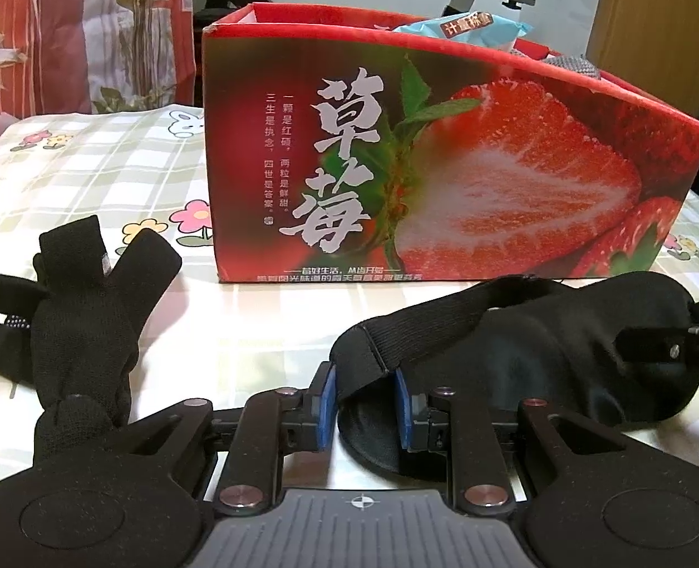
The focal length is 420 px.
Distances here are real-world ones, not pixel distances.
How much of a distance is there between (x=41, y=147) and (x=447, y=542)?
0.498 meters

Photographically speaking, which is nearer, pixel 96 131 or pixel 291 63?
pixel 291 63

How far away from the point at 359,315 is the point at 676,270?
0.276 m

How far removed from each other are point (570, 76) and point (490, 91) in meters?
0.046

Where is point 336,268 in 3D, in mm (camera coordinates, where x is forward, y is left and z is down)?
(214, 7, -8)

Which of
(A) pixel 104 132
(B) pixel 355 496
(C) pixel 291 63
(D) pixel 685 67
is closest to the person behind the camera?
(B) pixel 355 496

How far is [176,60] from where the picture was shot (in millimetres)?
735

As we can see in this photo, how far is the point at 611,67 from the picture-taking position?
1.937 ft

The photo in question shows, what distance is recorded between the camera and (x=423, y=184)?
18.8cm

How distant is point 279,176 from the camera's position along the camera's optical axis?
0.176 m

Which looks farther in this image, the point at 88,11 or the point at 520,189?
the point at 88,11

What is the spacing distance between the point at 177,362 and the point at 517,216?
0.186 m

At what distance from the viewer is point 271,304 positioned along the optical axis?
0.671ft

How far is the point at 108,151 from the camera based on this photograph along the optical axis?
34.2 centimetres

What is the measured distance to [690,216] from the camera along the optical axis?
1.155 feet

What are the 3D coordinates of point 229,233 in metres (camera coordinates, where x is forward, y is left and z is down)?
(0.191, 0.058, -0.024)

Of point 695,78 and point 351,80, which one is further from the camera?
point 695,78

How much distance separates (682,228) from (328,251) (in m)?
0.382

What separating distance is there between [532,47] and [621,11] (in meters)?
0.433

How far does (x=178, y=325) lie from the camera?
18.7 centimetres

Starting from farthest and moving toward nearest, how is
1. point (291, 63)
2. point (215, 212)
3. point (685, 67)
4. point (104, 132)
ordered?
point (685, 67) > point (104, 132) > point (215, 212) > point (291, 63)

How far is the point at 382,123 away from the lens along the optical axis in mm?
166

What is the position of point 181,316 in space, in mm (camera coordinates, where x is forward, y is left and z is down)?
(192, 84, 17)
